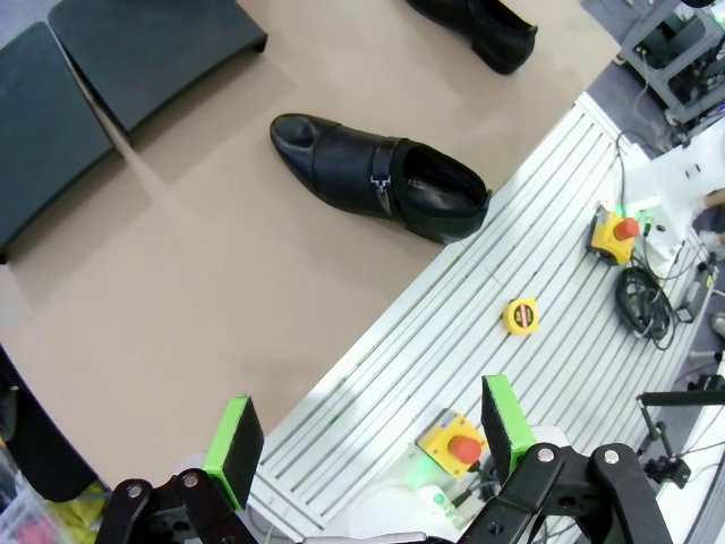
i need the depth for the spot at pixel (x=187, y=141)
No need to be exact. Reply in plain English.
From where the picture was taken, the spot at pixel (x=187, y=141) is about 47 centimetres away.

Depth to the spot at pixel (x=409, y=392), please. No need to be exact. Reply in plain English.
The distance from the camera to the spot at pixel (x=409, y=392) comes out to 61 centimetres.

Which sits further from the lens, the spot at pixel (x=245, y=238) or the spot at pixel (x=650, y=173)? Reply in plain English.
Between the spot at pixel (x=245, y=238) and the spot at pixel (x=650, y=173), the one that lies farther from the camera is the spot at pixel (x=650, y=173).

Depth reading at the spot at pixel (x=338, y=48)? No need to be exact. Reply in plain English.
From the viewpoint of this photo, the spot at pixel (x=338, y=48) is 54 centimetres away.

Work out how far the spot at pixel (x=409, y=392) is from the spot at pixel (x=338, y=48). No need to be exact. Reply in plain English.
The segment joining the spot at pixel (x=409, y=392) and the spot at pixel (x=338, y=48) has a length of 53 centimetres.

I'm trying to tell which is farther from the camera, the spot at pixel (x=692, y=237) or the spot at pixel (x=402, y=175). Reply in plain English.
Seen from the camera, of the spot at pixel (x=692, y=237) and the spot at pixel (x=402, y=175) the further one is the spot at pixel (x=692, y=237).

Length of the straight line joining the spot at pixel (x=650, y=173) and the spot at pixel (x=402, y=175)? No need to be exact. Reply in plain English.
The straight-line distance between the spot at pixel (x=650, y=173) and the spot at pixel (x=402, y=175) is 60 centimetres.

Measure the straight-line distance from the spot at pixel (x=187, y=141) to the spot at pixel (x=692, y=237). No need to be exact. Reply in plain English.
Going straight from the spot at pixel (x=187, y=141) to the spot at pixel (x=692, y=237) covers 110 centimetres.

